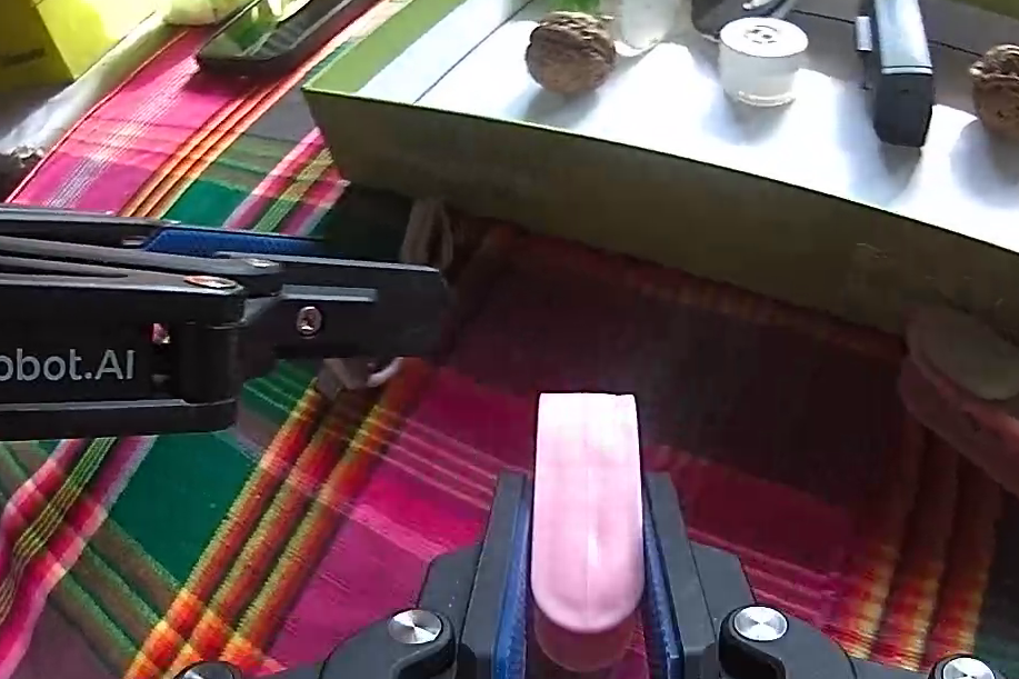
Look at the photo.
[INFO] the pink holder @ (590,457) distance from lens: 110 millimeters.
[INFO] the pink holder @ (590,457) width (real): 17 millimeters.
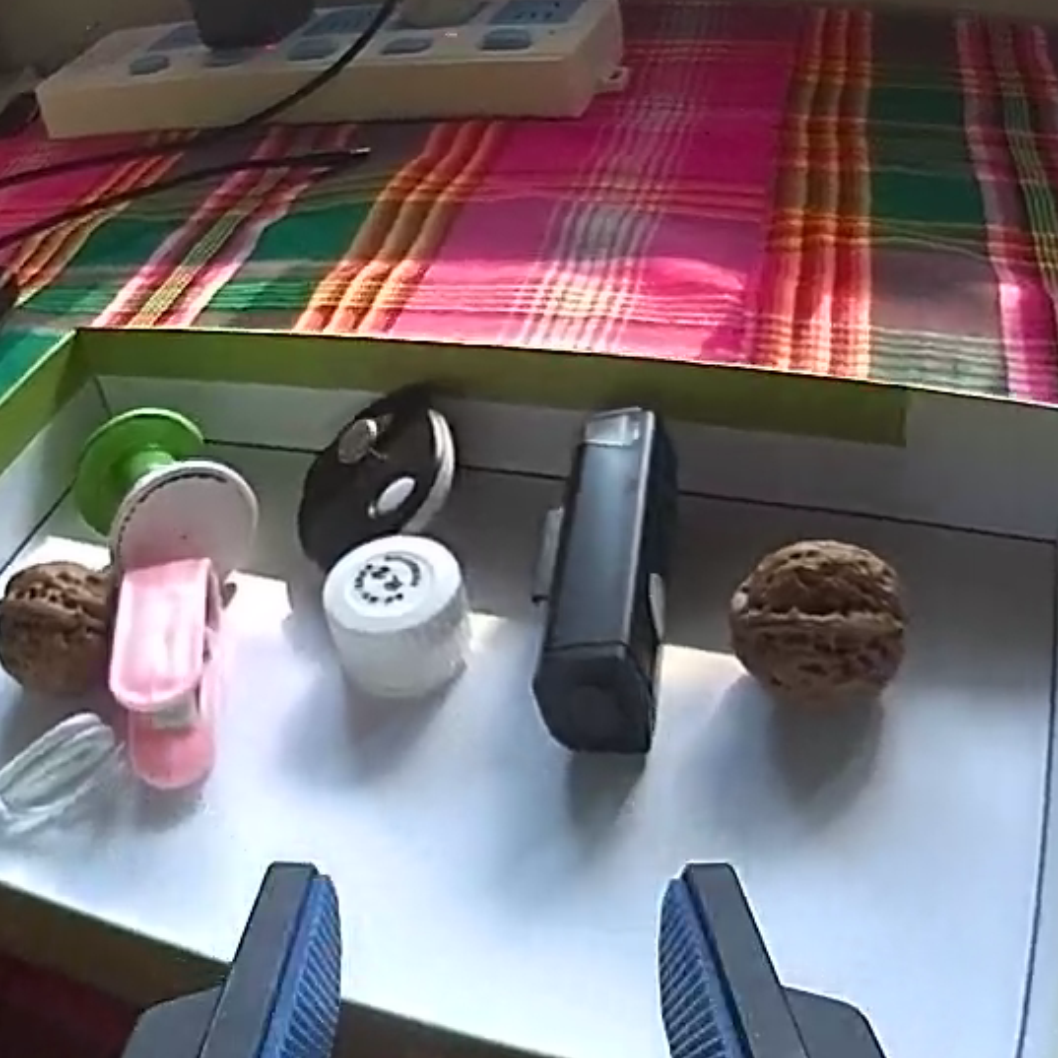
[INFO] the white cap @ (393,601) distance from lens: 225 millimeters.
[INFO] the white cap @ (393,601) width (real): 26 millimeters.
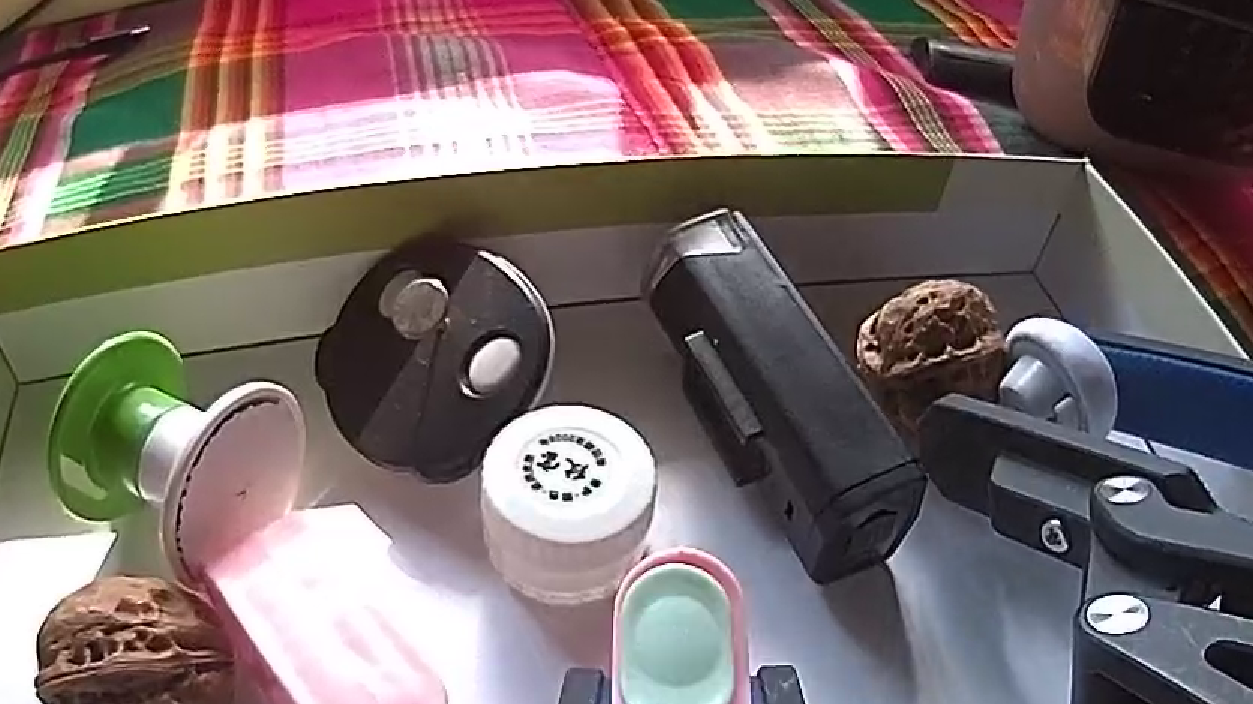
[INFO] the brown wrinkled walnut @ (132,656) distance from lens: 104 millimeters.
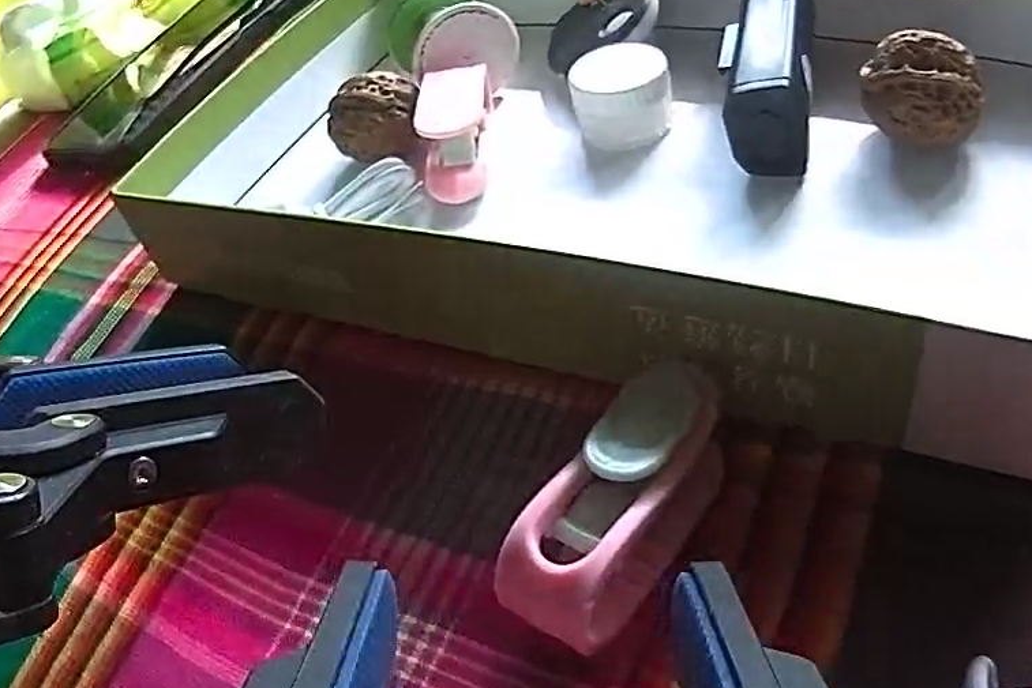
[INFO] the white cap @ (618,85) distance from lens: 204 millimeters.
